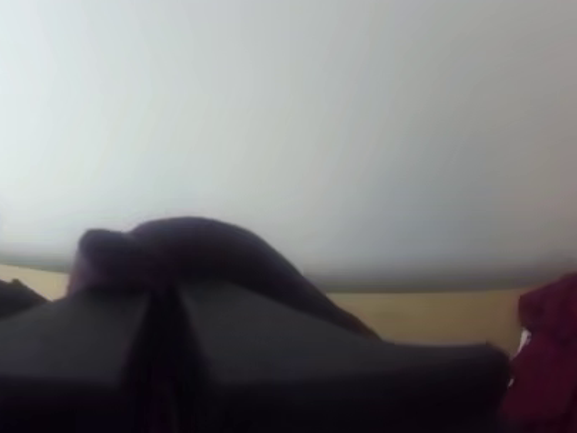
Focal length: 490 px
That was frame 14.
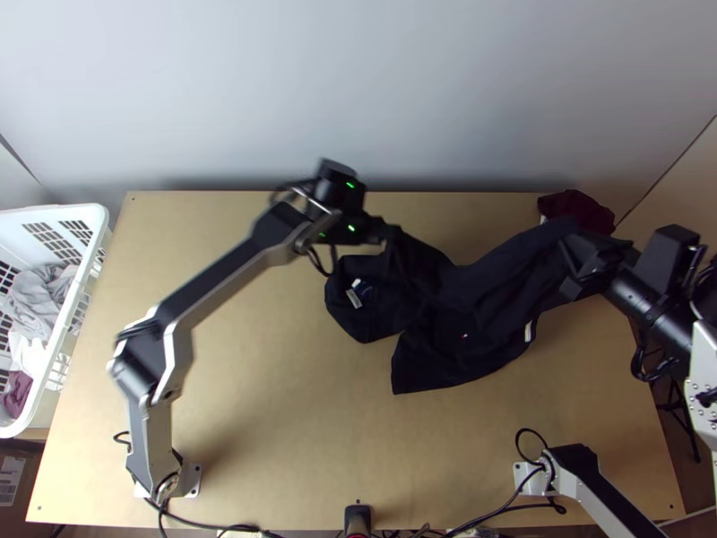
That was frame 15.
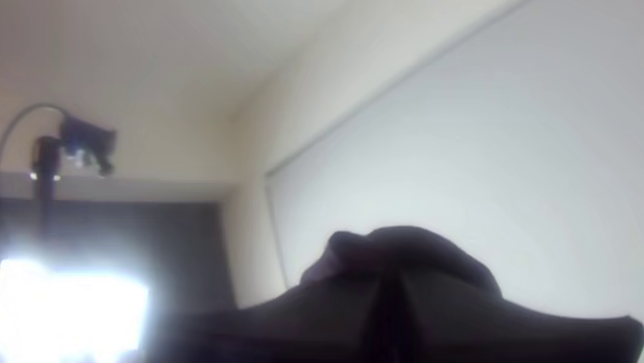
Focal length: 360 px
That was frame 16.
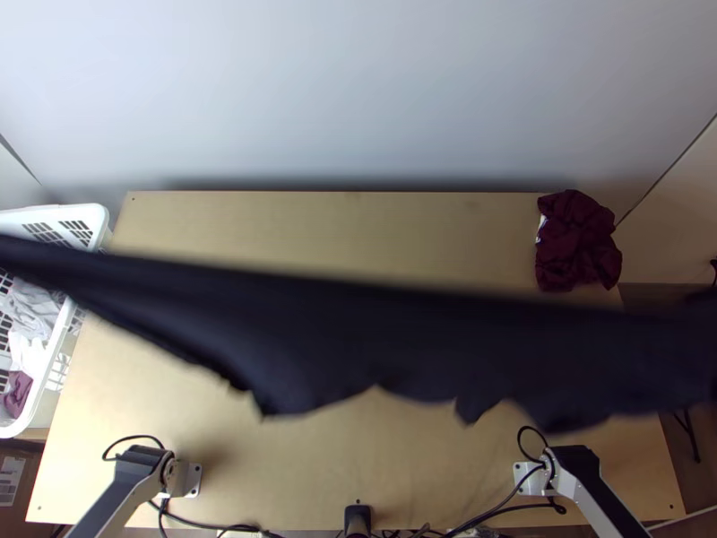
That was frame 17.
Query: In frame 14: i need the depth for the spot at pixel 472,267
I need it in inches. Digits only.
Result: 28.9
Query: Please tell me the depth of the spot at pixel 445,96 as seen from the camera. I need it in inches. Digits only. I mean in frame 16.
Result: 35.9
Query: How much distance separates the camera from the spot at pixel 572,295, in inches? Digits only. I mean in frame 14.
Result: 19.7
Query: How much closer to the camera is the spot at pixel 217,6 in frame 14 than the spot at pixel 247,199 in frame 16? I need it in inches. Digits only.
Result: 46.7
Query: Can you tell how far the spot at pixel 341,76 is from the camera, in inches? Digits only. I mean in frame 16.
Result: 48.4
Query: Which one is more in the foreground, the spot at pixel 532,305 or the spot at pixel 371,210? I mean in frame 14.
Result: spot at pixel 532,305
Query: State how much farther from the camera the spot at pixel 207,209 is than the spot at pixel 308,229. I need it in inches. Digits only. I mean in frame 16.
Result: 25.5
